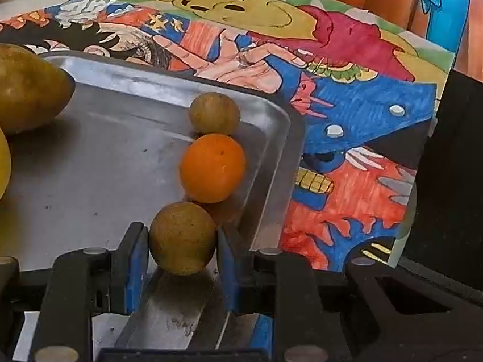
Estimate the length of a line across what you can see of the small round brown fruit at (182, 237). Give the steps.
Real span ≈ 2.5 cm
Edge pixels: (182, 202), (182, 275)
Apparent span = 275 − 202 = 73 px
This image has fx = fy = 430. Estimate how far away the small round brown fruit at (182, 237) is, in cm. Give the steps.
Depth = focal length × real span ÷ apparent span = 430 × 2.5 ÷ 73 = 14.7 cm
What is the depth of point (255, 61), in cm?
31.9
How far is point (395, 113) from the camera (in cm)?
26.2
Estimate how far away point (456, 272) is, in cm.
80.9
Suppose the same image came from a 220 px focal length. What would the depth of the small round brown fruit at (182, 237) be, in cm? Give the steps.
Depth = focal length × real span ÷ apparent span = 220 × 2.5 ÷ 73 = 7.5 cm
